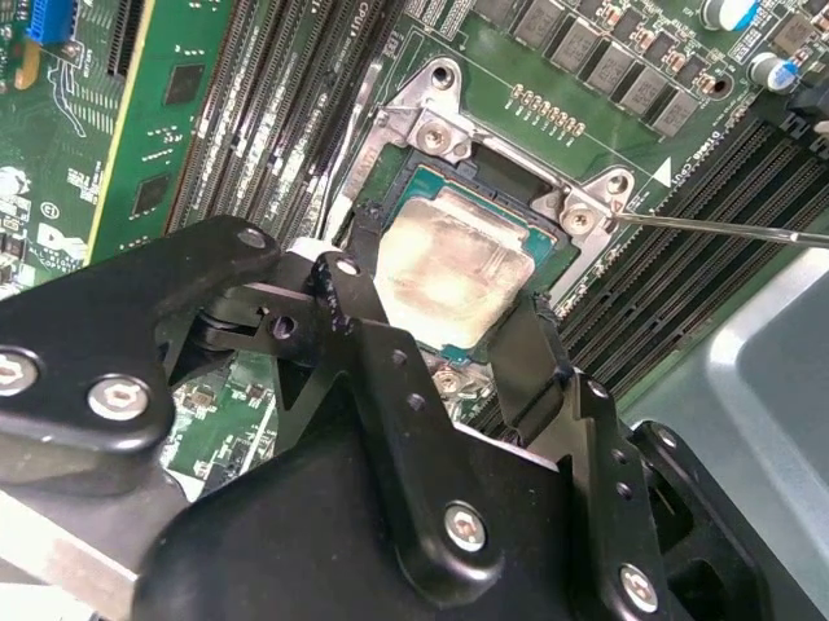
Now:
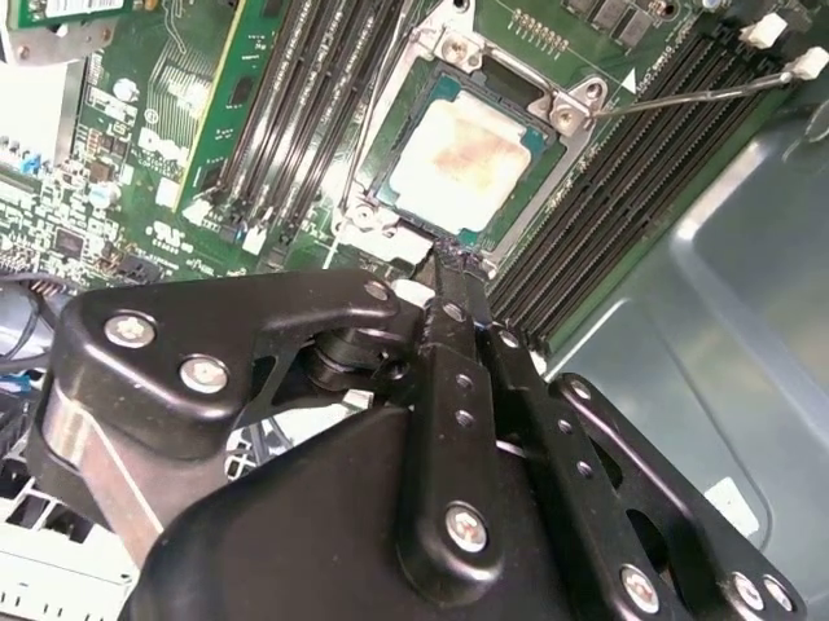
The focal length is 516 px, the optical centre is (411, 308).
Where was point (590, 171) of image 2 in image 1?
[609, 278]
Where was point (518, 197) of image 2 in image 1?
[518, 308]
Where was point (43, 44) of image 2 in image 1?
out of view
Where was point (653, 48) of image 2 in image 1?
[696, 134]
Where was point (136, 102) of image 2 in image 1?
[28, 194]
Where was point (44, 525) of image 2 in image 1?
out of view
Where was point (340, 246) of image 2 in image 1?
hidden
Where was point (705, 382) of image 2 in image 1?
hidden
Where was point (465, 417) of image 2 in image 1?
on the gripper
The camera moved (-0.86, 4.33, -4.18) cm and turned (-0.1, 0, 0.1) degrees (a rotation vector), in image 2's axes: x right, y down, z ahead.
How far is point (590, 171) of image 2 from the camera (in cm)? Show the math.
In image 1: (609, 278)
Lens distortion: small
Without the rotation = (609, 278) rotated by (0.1, 0, -0.1) degrees = (609, 277)
Parallax in y = 277 - 171 = 106 px
Pixels from centre = 277 - 308 = -31 px
Depth = (focal length × move down - pixels from centre × move ahead) / parallax = (516 × 4.33 - (-31) × (-4.18)) / 106 = (2234.28 - 129.58) / 106 = 2104.7 / 106 = 19.9 cm
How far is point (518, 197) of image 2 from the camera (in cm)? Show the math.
In image 1: (518, 308)
Lens distortion: small
Without the rotation = (518, 308) rotated by (0.1, 0, -0.1) degrees = (518, 307)
Parallax in y = 307 - 197 = 110 px
Pixels from centre = 307 - 308 = -1 px
Depth = (focal length × move down - pixels from centre × move ahead) / parallax = (516 × 4.33 - (-1) × (-4.18)) / 110 = (2234.28 - 4.18) / 110 = 2230.1 / 110 = 20.3 cm
